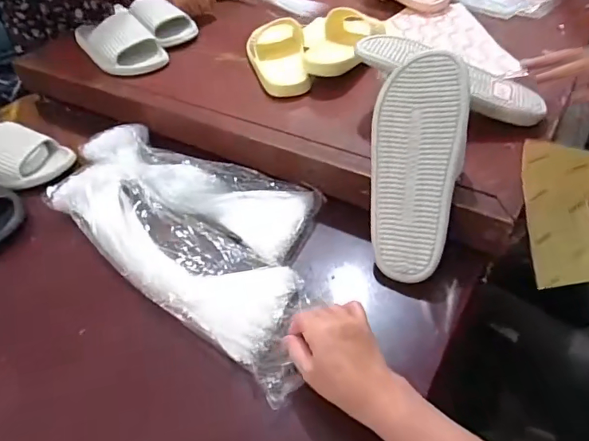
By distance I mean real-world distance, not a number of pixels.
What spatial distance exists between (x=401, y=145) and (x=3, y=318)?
54.6cm

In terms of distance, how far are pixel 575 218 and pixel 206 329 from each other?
0.45 metres

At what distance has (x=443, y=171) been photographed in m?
0.54

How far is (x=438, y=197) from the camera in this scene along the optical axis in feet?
1.79

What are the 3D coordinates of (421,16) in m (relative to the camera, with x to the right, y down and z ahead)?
(0.260, -0.420, 0.928)

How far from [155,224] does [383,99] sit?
0.35 meters

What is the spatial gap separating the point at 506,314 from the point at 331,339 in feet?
1.49

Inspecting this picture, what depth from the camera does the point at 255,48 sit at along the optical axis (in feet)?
2.76

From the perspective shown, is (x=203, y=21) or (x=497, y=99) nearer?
(x=497, y=99)

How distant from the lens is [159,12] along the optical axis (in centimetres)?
95.6

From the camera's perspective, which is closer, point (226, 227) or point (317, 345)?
point (317, 345)

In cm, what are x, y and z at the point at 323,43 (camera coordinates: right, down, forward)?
(5.1, -31.5, 81.0)

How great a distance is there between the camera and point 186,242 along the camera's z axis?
2.082 ft

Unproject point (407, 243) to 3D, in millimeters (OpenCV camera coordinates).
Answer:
(137, 28, 564)

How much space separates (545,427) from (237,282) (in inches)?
21.47

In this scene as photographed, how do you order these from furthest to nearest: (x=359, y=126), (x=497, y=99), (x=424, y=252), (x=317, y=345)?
(x=359, y=126)
(x=497, y=99)
(x=424, y=252)
(x=317, y=345)

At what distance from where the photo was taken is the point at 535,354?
75.4 centimetres

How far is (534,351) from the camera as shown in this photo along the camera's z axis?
29.75 inches

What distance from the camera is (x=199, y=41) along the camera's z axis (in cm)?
93.4

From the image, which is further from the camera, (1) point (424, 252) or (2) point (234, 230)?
(2) point (234, 230)

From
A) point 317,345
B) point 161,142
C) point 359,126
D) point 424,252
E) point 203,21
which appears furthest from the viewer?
point 203,21

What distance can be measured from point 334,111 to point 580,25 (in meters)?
0.51

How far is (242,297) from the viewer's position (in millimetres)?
564
